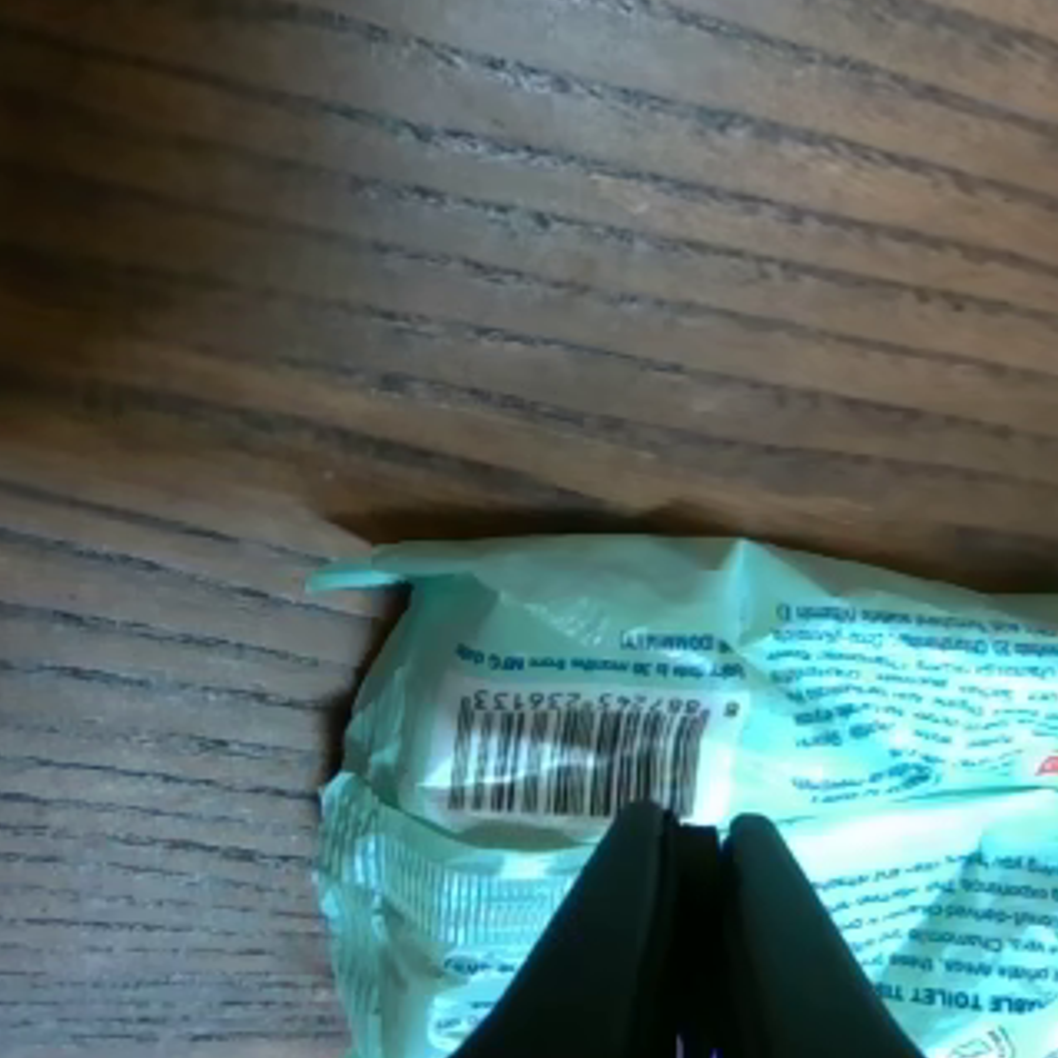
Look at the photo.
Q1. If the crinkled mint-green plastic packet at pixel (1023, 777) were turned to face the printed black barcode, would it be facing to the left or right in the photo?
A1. left

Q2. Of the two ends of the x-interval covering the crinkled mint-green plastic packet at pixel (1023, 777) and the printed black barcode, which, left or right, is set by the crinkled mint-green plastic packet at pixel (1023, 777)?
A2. right

